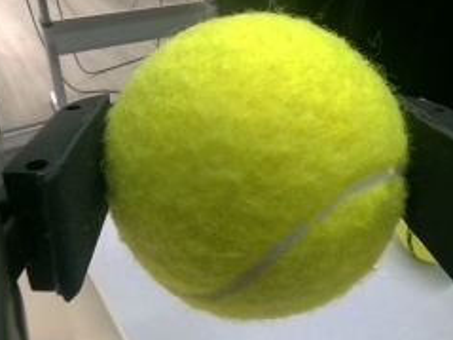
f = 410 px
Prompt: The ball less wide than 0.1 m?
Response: yes

